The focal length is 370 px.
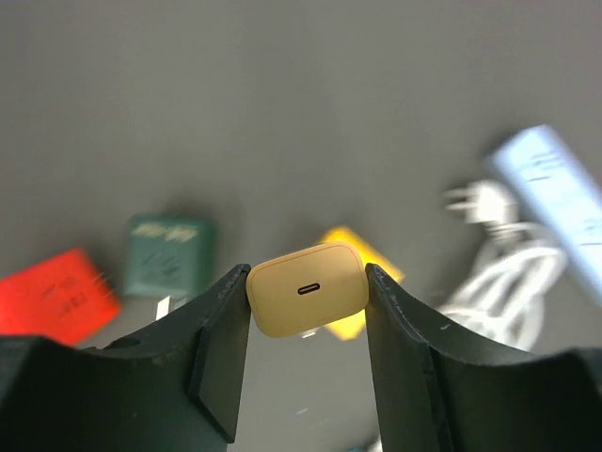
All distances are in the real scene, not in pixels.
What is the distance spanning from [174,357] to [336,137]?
0.902ft

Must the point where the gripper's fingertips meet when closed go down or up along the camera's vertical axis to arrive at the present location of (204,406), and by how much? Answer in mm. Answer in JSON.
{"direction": "down", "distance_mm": 21}

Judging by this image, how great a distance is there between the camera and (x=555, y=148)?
0.973ft

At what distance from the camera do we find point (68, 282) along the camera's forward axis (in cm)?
25.5

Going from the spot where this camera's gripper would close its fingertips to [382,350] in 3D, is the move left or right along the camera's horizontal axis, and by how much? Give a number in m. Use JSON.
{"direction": "right", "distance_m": 0.021}

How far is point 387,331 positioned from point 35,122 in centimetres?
34.8

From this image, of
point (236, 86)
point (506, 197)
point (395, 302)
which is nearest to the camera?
point (395, 302)

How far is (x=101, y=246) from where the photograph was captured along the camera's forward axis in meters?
0.31

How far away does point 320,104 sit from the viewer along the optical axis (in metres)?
0.32

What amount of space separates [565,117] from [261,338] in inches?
13.08

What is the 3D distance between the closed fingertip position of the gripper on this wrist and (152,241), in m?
0.15

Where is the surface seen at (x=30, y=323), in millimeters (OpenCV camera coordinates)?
(-177, 62, 233)

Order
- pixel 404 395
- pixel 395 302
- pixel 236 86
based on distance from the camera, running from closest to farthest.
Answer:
pixel 404 395, pixel 395 302, pixel 236 86

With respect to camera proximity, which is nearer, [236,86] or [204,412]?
[204,412]

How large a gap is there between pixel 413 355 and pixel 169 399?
0.05 meters

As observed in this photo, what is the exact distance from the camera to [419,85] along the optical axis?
320 millimetres

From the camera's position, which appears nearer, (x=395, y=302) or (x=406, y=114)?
(x=395, y=302)

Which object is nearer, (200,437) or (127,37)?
(200,437)

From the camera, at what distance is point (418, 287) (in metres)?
0.32

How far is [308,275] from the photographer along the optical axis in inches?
5.03

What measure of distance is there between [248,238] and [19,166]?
8.04 inches

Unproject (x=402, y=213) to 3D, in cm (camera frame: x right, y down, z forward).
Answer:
(8.3, -1.2, 31.8)

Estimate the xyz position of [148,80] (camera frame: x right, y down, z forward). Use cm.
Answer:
(-13.5, -12.5, 31.2)

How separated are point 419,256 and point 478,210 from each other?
0.199ft

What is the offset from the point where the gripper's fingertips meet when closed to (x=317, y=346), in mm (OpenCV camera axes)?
(9, 83, 167)

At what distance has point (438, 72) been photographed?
0.32m

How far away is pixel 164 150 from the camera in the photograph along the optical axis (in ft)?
1.02
